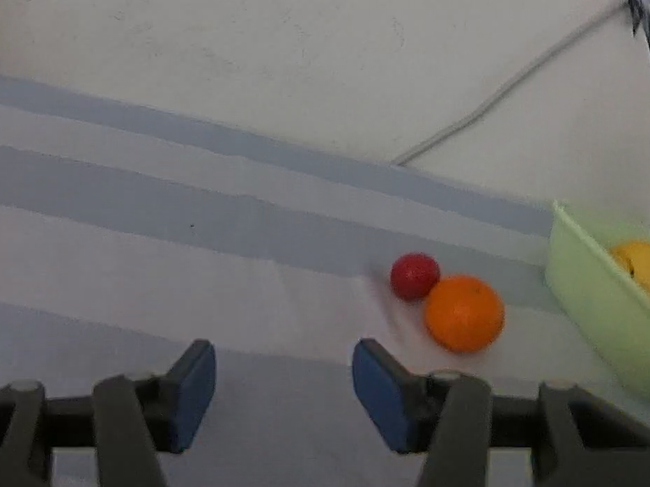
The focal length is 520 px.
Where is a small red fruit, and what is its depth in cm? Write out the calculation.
Position in the image: (417, 273)
Opposite edges: (395, 294), (431, 257)
Size in pixels = √((431 - 395)² + (294 - 257)²) = 52 px
True size ≈ 2.5 cm
Depth = focal length × true size / size in pixels = 520 × 2.5 / 52 = 25.0 cm
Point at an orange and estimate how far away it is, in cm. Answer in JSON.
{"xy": [463, 313], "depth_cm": 21.5}
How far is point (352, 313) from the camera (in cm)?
22.6
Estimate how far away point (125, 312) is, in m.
0.18
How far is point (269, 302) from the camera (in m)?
0.21
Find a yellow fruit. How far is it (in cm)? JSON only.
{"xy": [649, 267], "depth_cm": 28.3}
